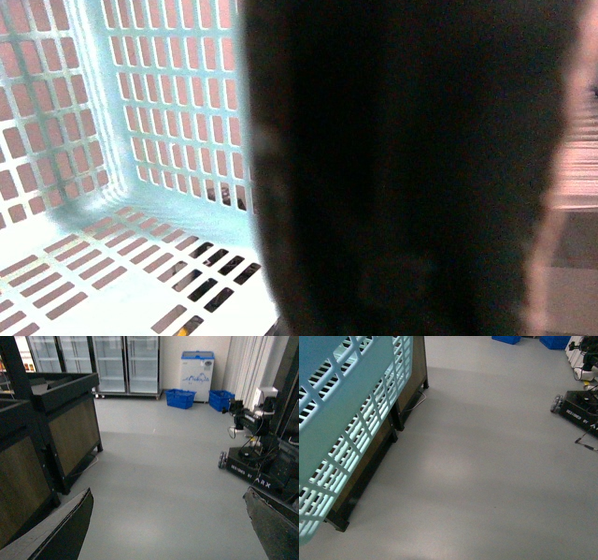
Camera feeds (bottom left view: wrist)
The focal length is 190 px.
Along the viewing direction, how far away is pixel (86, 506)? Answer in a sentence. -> The distance between the lens and pixel (86, 506) is 92 mm.
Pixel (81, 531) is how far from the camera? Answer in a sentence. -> From the lens, pixel (81, 531) is about 88 mm away.
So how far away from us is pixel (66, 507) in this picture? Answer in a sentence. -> The distance between the lens and pixel (66, 507) is 82 mm.
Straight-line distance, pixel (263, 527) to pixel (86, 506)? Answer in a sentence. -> The actual distance between pixel (263, 527) and pixel (86, 506) is close to 85 mm.
